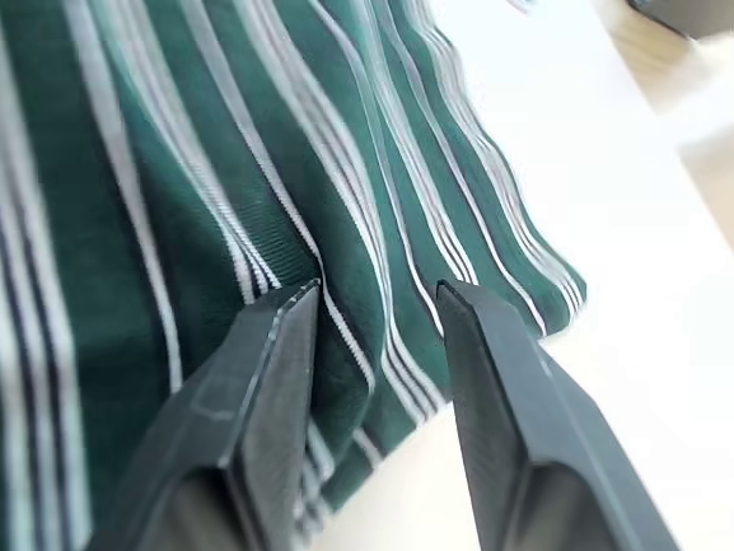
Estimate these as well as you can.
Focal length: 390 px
closer one (point (321, 387), point (565, 286)): Point (321, 387).
closer one (point (46, 201), point (363, 220)): Point (46, 201).
point (305, 229) camera range: 0.097 m.
point (214, 303) camera depth: 0.081 m.
point (186, 359) / point (214, 303) distance: 0.012 m.
